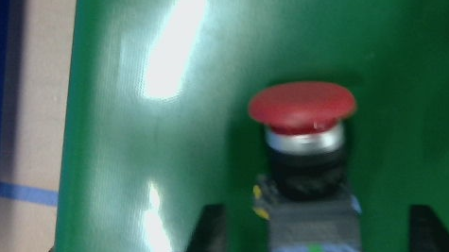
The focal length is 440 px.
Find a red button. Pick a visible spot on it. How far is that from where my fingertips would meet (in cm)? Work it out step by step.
Where the fingertips would meet: at (322, 224), depth ~ 16.0 cm
Red button: at (301, 109), depth ~ 16.6 cm
Ahead = object depth - fingertip depth = 16.6 - 16.0 = 0.6 cm
Right of the fingertips ~ -0.8 cm
Down from the fingertips ~ -4.2 cm
Distance = sqrt(ahead**2 + right**2 + down**2) = sqrt(0.6**2 + (-0.8)**2 + (-4.2)**2) = 4.3 cm
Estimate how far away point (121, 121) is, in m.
0.186
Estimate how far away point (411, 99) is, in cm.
18.0
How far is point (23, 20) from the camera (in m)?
0.251
